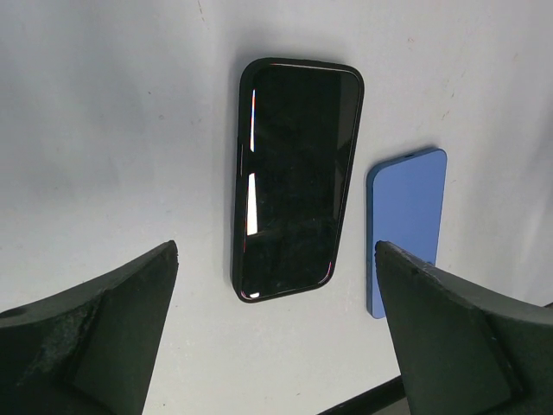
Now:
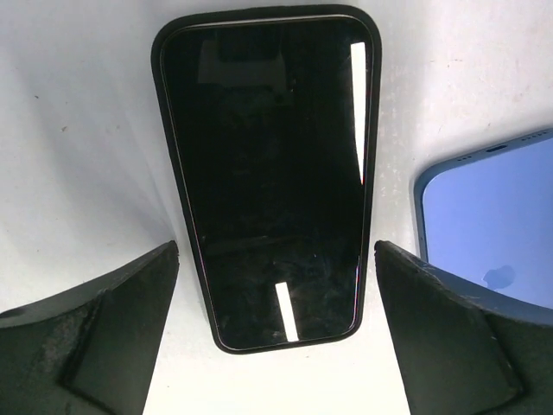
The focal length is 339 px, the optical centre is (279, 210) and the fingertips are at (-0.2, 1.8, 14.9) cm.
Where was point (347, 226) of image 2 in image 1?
[334, 200]
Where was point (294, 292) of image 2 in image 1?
[296, 248]
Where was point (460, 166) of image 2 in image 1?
[393, 164]
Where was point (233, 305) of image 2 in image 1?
[256, 260]
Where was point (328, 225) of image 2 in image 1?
[323, 198]
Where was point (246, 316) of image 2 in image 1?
[263, 269]
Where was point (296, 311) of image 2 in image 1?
[295, 264]
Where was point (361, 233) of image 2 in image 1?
[340, 206]
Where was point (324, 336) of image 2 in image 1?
[308, 285]
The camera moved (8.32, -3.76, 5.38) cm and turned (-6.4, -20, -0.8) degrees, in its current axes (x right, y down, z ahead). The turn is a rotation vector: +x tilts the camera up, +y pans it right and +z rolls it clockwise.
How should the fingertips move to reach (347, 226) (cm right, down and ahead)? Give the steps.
Match in image 1: (334, 200)
Lens distortion: small
Corrected for the turn = (334, 200) rotated by (6.4, 20, 0.8) degrees = (471, 159)
Disparity in x = 471 - 347 = 124 px
Pixels from centre = 471 - 279 = 192 px
Depth = (focal length × move right - pixels from centre × move ahead) / disparity = (339 × 8.32 - 192 × 5.38) / 124 = (2820.48 - 1032.96) / 124 = 1787.52 / 124 = 14.4 cm
Right of the camera = (x - centre x) × depth / focal length = (347 - 279) × 14.4 / 339 = 2.9 cm
Down from the camera = (y - centre y) × depth / focal length = (226 - 210) × 14.4 / 339 = 0.7 cm
Offset = (right, down, depth) - fingertips = (2.9, 0.7, 14.4) - (-0.2, 1.8, 14.9) = (3.1, -1.1, -0.5) cm
Is that point where the fingertips would close? maybe
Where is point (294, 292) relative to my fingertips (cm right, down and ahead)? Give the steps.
Match in image 1: (296, 248)
Lens distortion: small
Corrected for the turn = (296, 248) rotated by (6.4, 20, 0.8) degrees = (421, 212)
Disparity in x = 421 - 294 = 127 px
Pixels from centre = 421 - 279 = 142 px
Depth = (focal length × move right - pixels from centre × move ahead) / disparity = (339 × 8.32 - 142 × 5.38) / 127 = (2820.48 - 763.96) / 127 = 2056.52 / 127 = 16.2 cm
Right of the camera = (x - centre x) × depth / focal length = (294 - 279) × 16.2 / 339 = 0.7 cm
Down from the camera = (y - centre y) × depth / focal length = (292 - 210) × 16.2 / 339 = 3.9 cm
Offset = (right, down, depth) - fingertips = (0.7, 3.9, 16.2) - (-0.2, 1.8, 14.9) = (0.9, 2.1, 1.3) cm
Is that point where the fingertips would close? no
